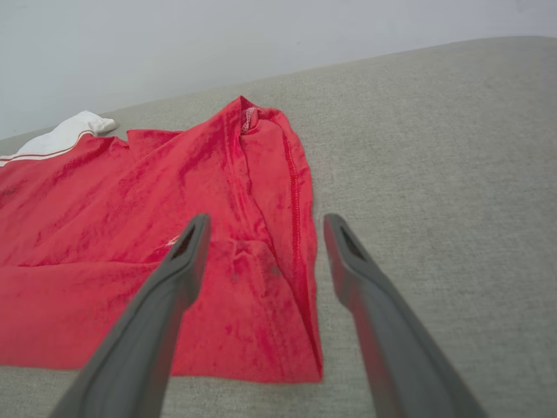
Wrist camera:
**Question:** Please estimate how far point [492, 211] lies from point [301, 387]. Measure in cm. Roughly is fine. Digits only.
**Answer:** 16

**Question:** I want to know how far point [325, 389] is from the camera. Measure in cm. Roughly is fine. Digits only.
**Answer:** 14

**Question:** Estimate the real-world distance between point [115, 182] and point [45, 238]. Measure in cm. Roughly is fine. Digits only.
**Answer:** 8

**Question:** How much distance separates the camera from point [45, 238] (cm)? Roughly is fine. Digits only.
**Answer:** 24

